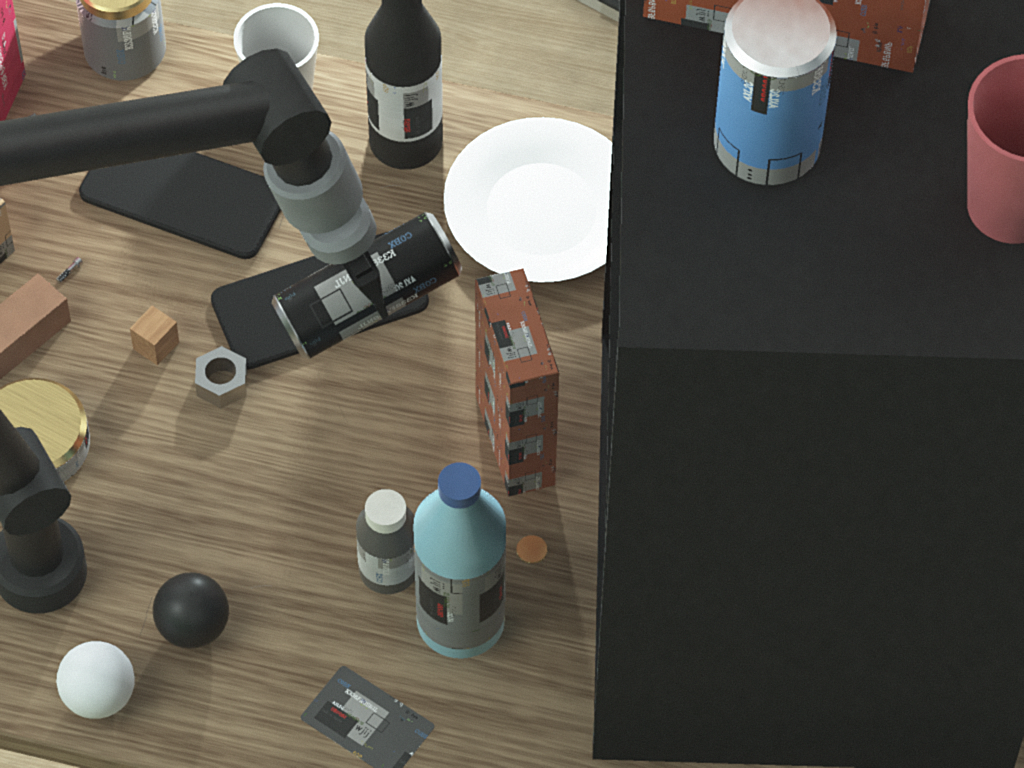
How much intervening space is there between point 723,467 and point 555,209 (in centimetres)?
65.9

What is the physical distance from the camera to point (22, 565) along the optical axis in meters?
2.713

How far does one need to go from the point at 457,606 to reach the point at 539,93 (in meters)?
1.391

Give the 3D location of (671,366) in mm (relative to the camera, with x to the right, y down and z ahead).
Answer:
(96, -11, 2204)

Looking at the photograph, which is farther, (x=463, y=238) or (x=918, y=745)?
(x=463, y=238)

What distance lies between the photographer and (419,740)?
269.7cm

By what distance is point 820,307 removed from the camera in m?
2.203

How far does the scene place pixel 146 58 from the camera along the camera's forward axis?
117.14 inches

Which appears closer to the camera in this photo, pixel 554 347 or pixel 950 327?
pixel 950 327

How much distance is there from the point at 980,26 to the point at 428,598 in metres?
0.633

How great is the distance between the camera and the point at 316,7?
13.192 ft

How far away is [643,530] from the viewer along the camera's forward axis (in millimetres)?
2384

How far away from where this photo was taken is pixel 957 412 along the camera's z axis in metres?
2.241

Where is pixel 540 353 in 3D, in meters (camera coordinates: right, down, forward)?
(0.021, -0.022, 2.669)

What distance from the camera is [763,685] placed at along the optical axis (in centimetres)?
257.6

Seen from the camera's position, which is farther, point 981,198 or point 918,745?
point 918,745

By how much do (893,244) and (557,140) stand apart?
763 millimetres
